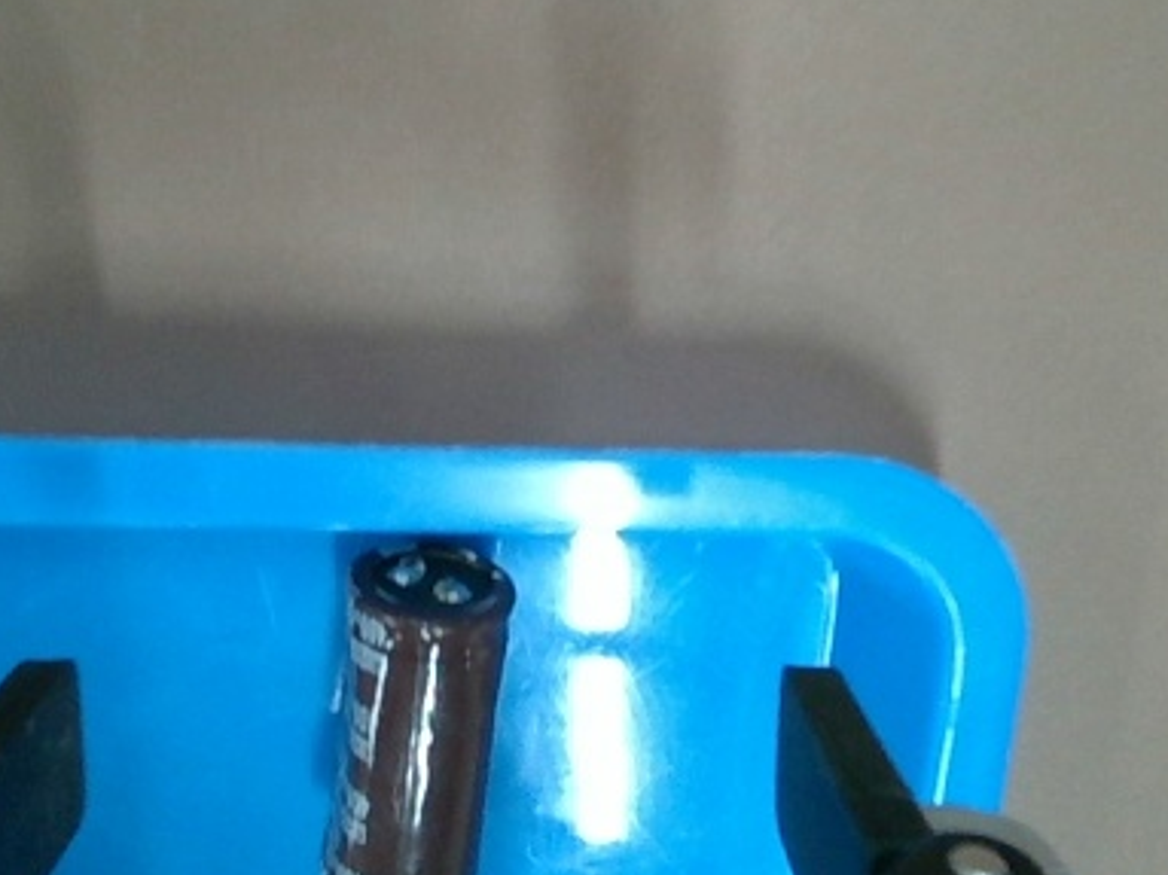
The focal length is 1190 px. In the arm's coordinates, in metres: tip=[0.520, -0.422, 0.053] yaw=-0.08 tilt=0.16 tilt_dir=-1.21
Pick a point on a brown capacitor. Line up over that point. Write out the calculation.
Brown capacitor: pixel (428, 608)
Spot straight below the gripper: (428, 622)
Gap right in the picture: about 0.000 m
Gap up in the picture: about 0.001 m
Picture right, in the arm's axes = (cos(yaw), sin(yaw)) = (cos(-0.08), sin(-0.08)) = (0.997, -0.080)
Picture up, in the arm's axes = (-sin(yaw), cos(yaw)) = (0.080, 0.997)
Move = gap right * picture right + gap up * picture up = 0.000 * (0.997, -0.080) + 0.001 * (0.080, 0.997) = (0.000, 0.001) m
New position = tip + move = (0.520, -0.422) + (0.000, 0.001) = (0.520, -0.421) m
Length of the move = sqrt(0.000^2 + 0.001^2) = 0.001 m
Lined up before the move (within 0.02 m)? 0.001 < 0.02, so yes
